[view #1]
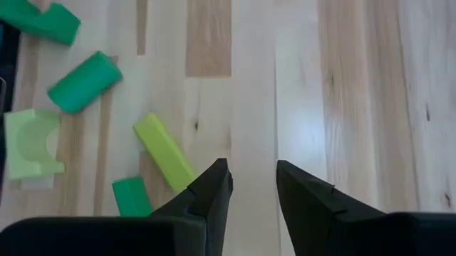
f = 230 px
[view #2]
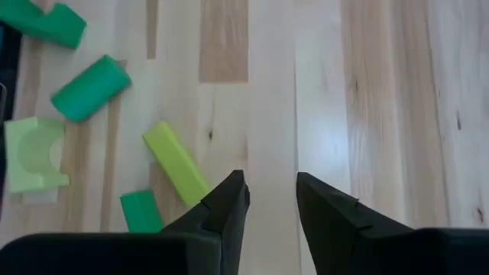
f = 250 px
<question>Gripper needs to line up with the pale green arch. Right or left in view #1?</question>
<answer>Left.</answer>
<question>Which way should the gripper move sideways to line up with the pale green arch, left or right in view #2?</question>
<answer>Left.</answer>
